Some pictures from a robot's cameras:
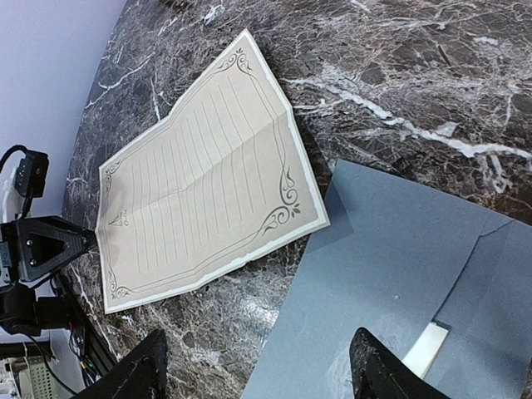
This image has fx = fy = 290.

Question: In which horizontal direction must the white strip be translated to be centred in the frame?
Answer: Left

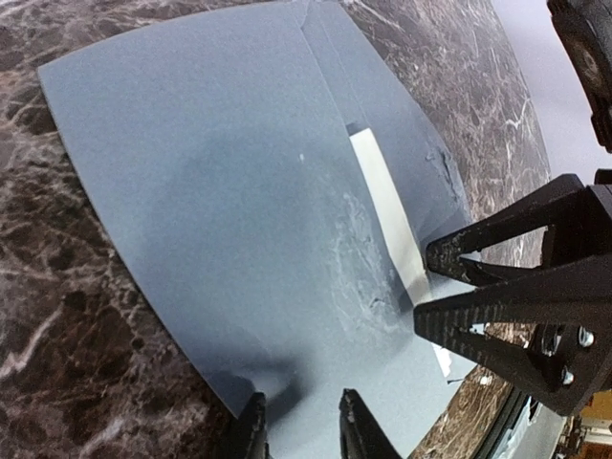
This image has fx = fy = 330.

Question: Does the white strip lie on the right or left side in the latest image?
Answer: Right

